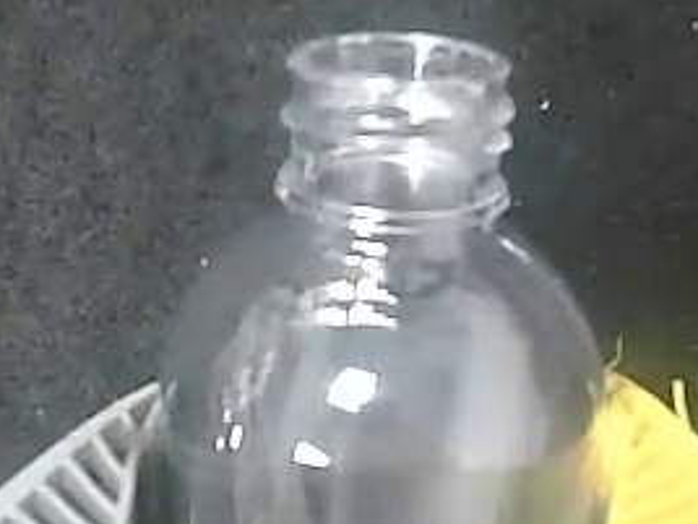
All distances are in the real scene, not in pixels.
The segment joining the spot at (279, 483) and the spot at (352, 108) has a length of 35 mm.
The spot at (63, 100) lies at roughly 147 mm from the camera.
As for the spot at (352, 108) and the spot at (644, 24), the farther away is the spot at (644, 24).
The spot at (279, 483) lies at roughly 106 mm from the camera.
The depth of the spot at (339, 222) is 110 mm.
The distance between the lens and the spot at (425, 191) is 108 mm.
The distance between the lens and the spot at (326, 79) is 110 mm.
